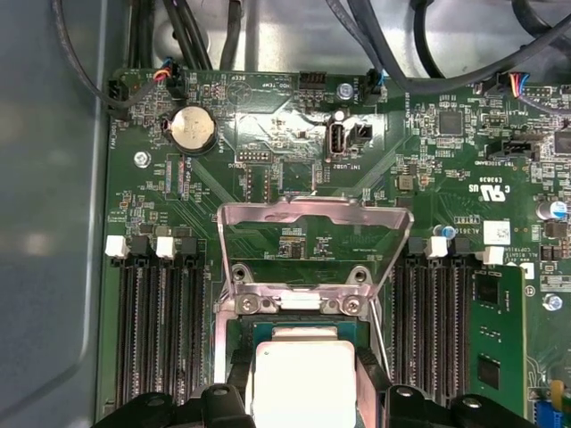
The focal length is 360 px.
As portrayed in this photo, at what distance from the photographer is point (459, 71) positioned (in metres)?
0.186

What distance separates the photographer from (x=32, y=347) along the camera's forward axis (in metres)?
0.119

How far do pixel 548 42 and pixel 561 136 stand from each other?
0.148 ft

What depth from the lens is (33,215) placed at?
0.387 ft

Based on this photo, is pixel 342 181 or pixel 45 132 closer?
pixel 45 132

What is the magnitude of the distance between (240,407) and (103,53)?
0.518 feet

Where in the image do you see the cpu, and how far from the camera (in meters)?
(304, 380), 0.145 meters

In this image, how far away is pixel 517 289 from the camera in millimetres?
136

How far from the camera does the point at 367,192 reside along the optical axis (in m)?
0.167

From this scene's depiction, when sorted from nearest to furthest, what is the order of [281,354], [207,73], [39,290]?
[39,290]
[281,354]
[207,73]

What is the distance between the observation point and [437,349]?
0.526 feet

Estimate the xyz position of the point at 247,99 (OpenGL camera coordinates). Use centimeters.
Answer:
(-1.7, 5.6, -16.8)

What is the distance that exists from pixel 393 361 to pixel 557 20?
20.2cm

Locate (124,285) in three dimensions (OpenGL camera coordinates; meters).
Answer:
(-0.071, -0.030, -0.157)

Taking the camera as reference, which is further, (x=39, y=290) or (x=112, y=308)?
(x=112, y=308)

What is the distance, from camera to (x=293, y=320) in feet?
0.510

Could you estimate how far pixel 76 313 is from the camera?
145 millimetres

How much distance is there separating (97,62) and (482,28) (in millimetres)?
196
